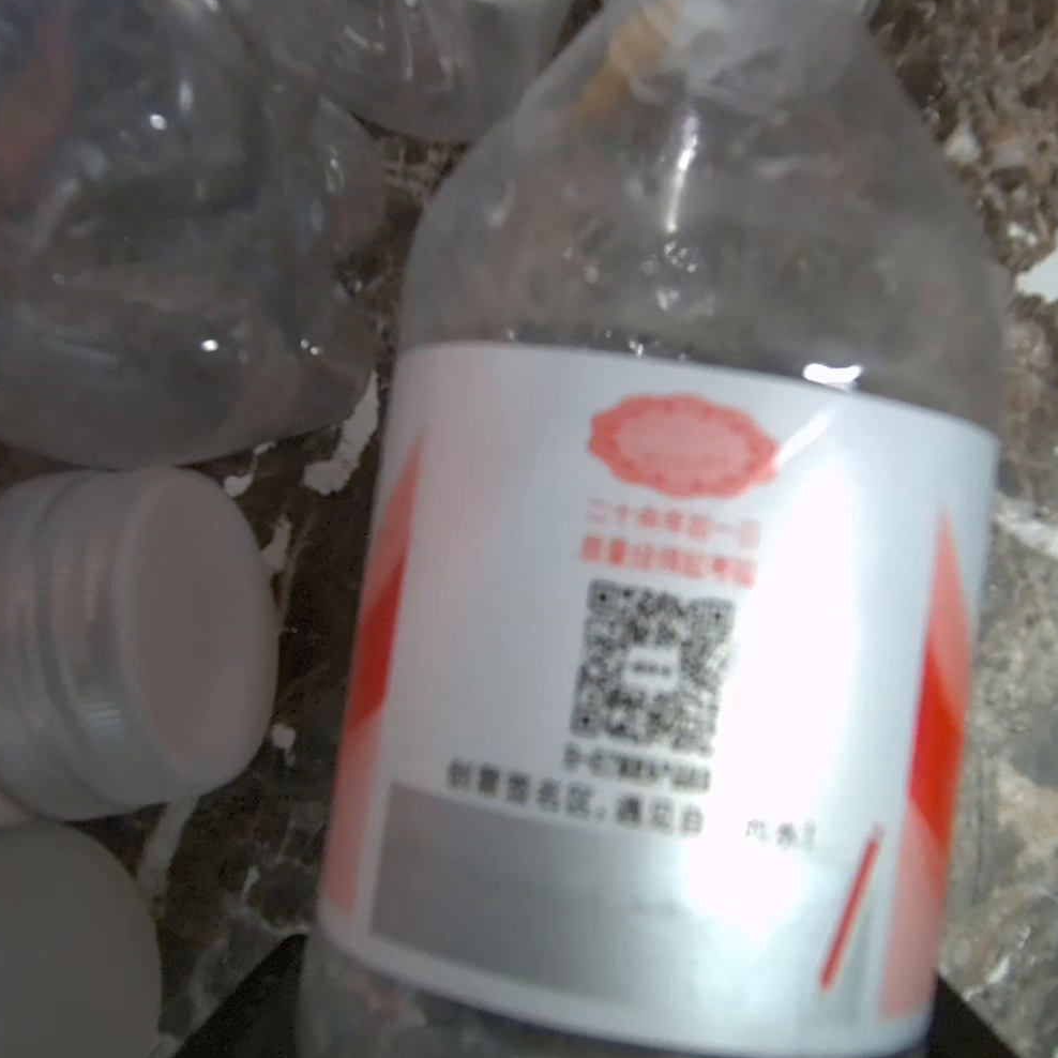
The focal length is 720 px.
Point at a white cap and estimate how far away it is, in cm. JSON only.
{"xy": [100, 650], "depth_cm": 7.7}
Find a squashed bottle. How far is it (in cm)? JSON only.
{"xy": [714, 659], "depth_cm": 5.6}
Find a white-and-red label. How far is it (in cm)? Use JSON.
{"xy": [656, 691], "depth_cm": 5.6}
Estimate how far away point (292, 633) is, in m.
0.120
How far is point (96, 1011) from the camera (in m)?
0.092
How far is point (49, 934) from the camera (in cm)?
9.0
